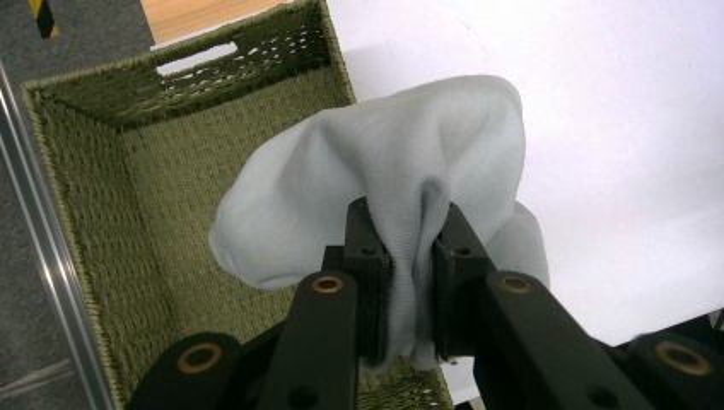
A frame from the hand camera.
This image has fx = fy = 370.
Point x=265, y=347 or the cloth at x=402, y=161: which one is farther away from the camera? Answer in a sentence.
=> The cloth at x=402, y=161 is further.
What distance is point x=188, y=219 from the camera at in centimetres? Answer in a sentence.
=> Its depth is about 40.6 centimetres.
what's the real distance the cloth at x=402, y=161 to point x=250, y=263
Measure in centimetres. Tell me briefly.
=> Somewhere around 10.6 centimetres.
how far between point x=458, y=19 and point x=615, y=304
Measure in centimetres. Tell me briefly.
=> Around 37.3 centimetres.
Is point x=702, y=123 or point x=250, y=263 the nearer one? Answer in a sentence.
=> That would be point x=250, y=263.
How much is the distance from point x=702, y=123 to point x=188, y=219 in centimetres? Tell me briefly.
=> Roughly 59.6 centimetres in a straight line.
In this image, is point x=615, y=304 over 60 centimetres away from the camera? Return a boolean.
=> False
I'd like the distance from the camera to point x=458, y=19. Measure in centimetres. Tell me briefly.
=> Somewhere near 42.3 centimetres.
